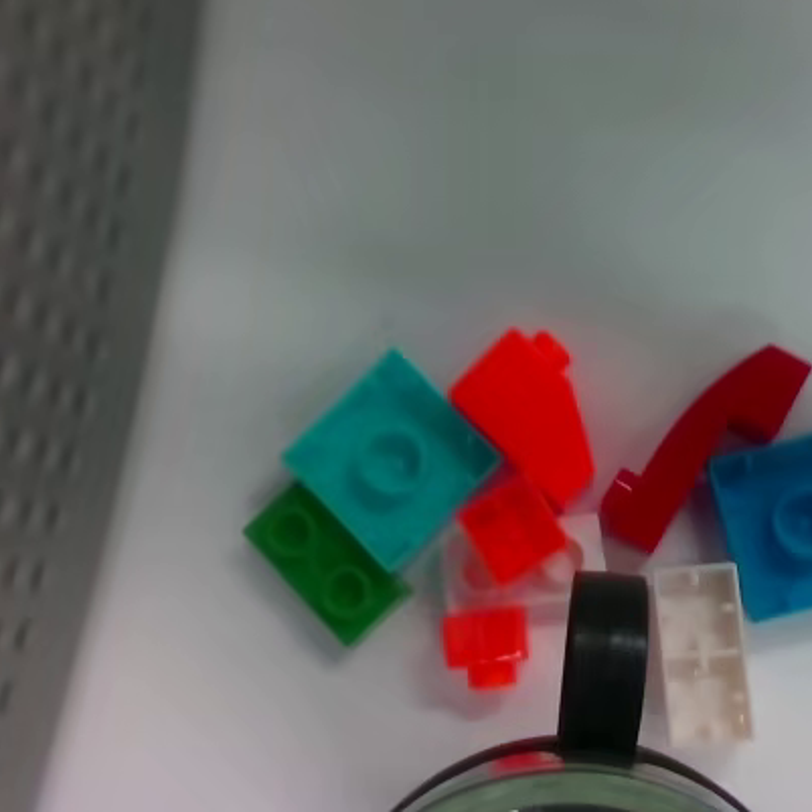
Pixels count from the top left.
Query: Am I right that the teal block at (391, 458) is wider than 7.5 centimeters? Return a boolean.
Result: false
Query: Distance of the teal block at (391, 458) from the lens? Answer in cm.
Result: Maybe 24.1 centimeters.
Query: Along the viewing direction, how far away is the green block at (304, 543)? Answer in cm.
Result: Maybe 24.0 centimeters.
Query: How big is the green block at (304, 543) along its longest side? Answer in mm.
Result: I'd guess 31 millimeters.
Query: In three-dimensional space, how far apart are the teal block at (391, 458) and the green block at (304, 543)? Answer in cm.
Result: roughly 2.3 centimeters
